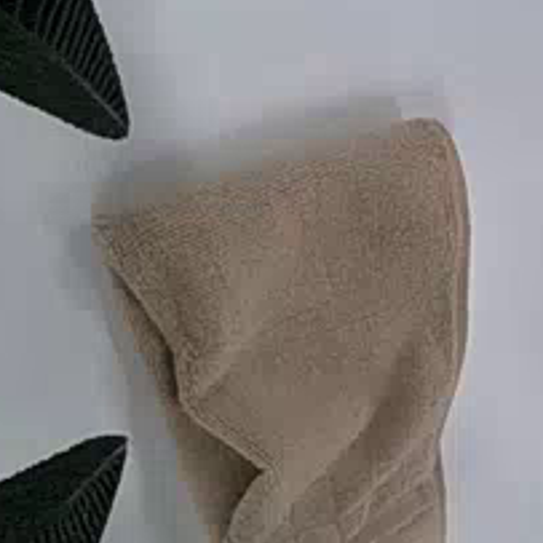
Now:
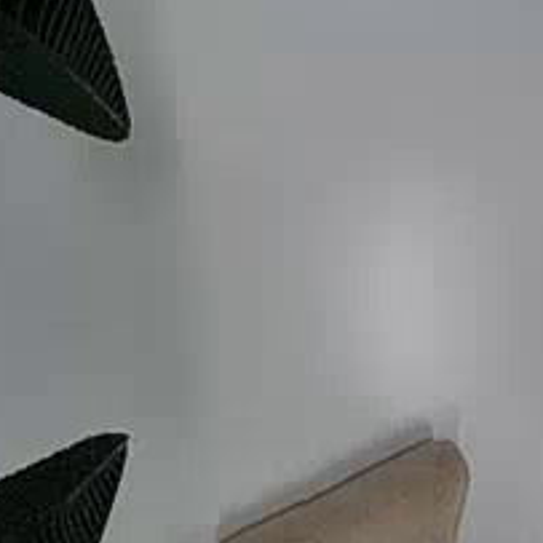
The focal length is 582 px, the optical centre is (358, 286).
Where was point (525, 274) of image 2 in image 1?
[506, 235]
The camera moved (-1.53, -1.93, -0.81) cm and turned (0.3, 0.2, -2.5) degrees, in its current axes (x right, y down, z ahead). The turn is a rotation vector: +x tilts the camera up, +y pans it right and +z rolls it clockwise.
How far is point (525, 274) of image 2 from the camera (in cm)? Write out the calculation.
Same point in image 1: (506, 235)
Lens distortion: small
Corrected for the turn = (506, 235) rotated by (-0.3, -0.2, 2.5) degrees = (506, 245)
Shift in y = 245 - 274 = -29 px
Pixels from centre = 245 - 286 = -41 px
Depth = (focal length * move down - pixels from centre * move ahead) / shift = (582 * (-1.93) - (-41) * (-0.81)) / (-29) = (-1123.26 - 33.21) / (-29) = -1156.47 / (-29) = 39.9 cm
